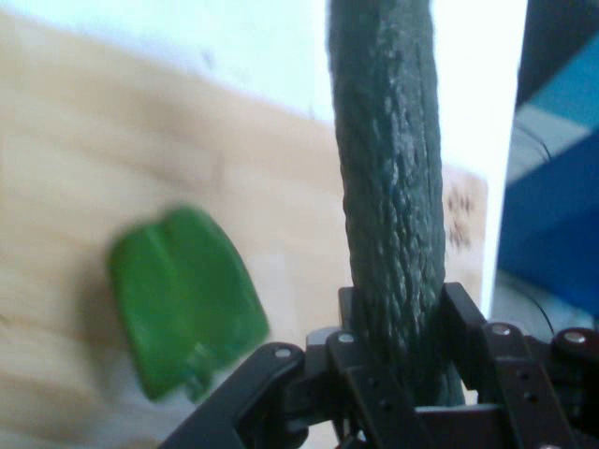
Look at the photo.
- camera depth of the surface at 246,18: 374 mm
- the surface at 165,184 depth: 328 mm
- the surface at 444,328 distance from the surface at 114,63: 262 mm
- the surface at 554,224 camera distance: 914 mm
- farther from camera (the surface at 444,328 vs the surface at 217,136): the surface at 217,136
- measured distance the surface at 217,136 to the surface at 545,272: 850 mm
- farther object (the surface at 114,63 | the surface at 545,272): the surface at 545,272
